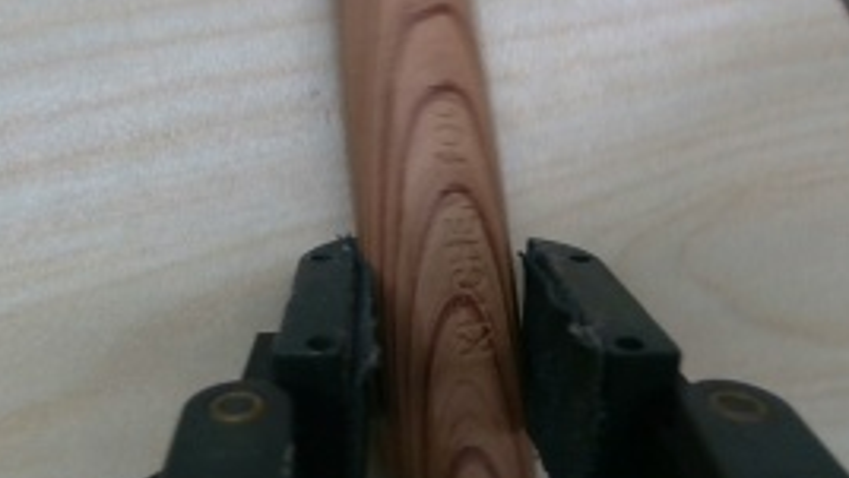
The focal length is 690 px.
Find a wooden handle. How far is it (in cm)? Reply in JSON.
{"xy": [416, 96], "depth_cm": 10.8}
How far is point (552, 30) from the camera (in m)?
0.12
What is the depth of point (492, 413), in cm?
9.2
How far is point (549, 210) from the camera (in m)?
0.12
